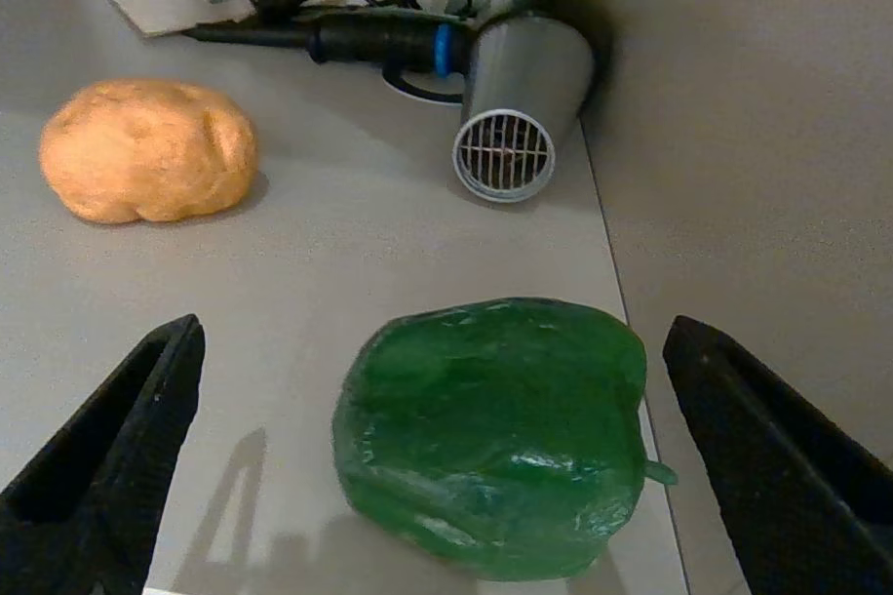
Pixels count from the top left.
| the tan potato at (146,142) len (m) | 0.10 |
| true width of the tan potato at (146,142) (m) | 0.07 |
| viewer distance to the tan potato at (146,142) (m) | 0.29 |
